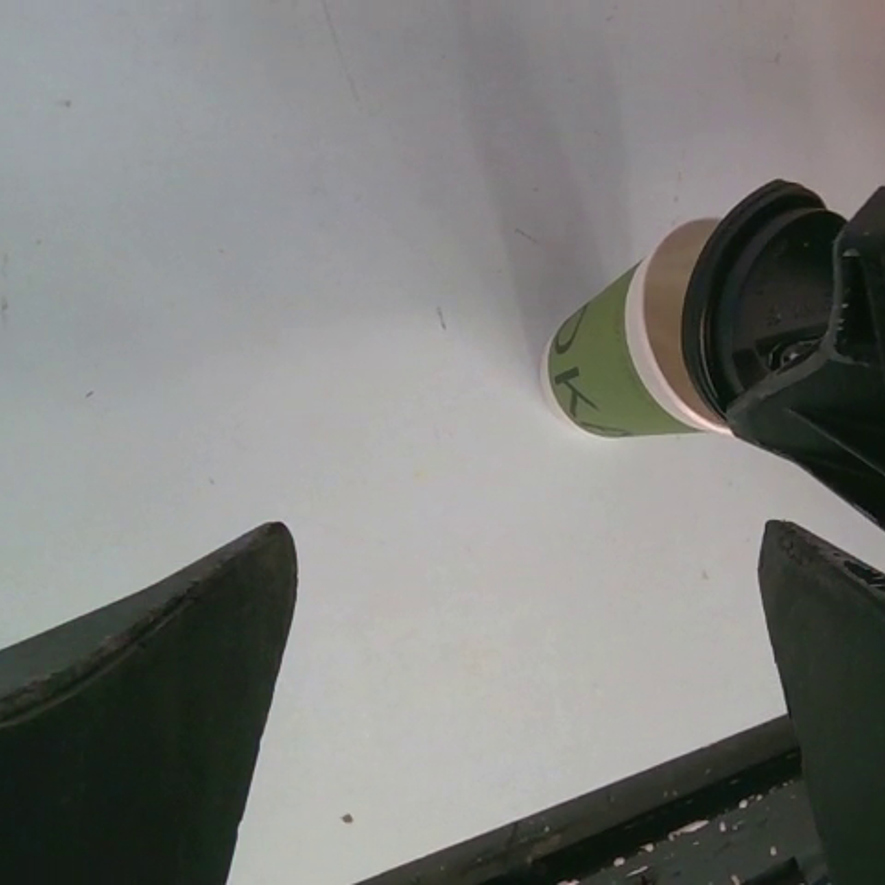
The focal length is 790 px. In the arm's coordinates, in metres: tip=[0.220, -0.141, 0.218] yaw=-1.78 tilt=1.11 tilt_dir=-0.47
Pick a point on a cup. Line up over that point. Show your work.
Cup: pixel (620, 388)
Going straight down, the gripper lands at: (305, 561)
Error right in the picture ≈ 0.107 m
Error up in the picture ≈ 0.070 m
Picture right, in the arm's axes = (cos(yaw), sin(yaw)) = (cos(-1.78), sin(-1.78)) = (-0.208, -0.978)
Picture up, in the arm's axes = (-sin(yaw), cos(yaw)) = (0.978, -0.208)
Move = error right × picture right + error up × picture up = 0.107 × (-0.208, -0.978) + 0.070 × (0.978, -0.208) = (0.046, -0.119) m
Goal = tip + move = (0.220, -0.141) + (0.046, -0.119) = (0.266, -0.260) m
Length of the move = √(0.046² + (-0.119)²) = 0.128 m
Already lined up (within 0.02 m)? 0.128 ≥ 0.02, so no
